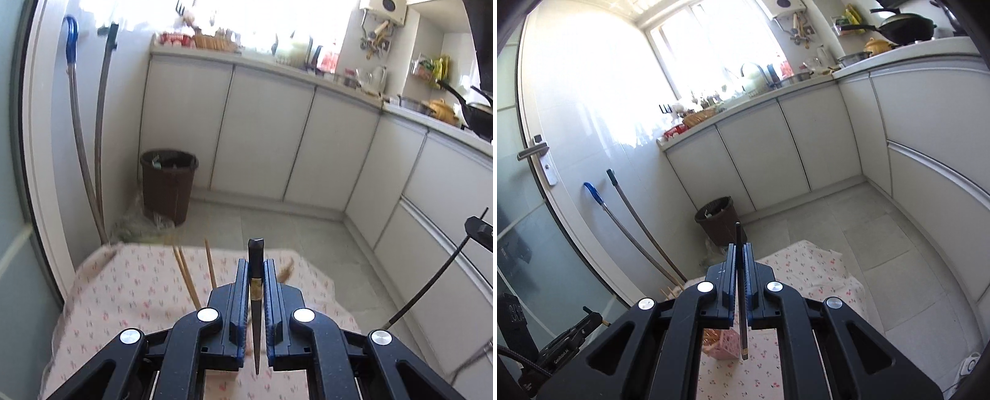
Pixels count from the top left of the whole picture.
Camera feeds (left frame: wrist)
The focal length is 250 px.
how much further is the surface at (267, 225) than the cherry-print tablecloth @ (128, 305) from the cam
[centimeters] Leave out the unit. Answer: 88.3
Report the depth value at the surface at (439, 298). [centimeters] Leave out the unit. Answer: 64.3
Need depth of the surface at (446, 236) from the camera. [centimeters] Leave out the unit. Answer: 67.8
Can you tell me whether the surface at (312, 151) or the surface at (246, 376) is closer to the camera? Answer: surface at (246, 376)
Need depth of the surface at (322, 131) from the camera. [centimeters] Leave out the unit. Answer: 120.5
